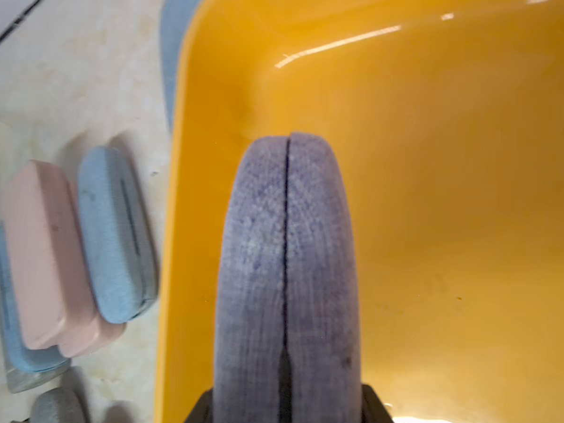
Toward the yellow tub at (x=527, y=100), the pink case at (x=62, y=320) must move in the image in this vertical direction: up.
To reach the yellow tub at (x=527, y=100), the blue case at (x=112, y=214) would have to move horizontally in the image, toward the right.
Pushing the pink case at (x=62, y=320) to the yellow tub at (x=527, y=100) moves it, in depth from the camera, closer
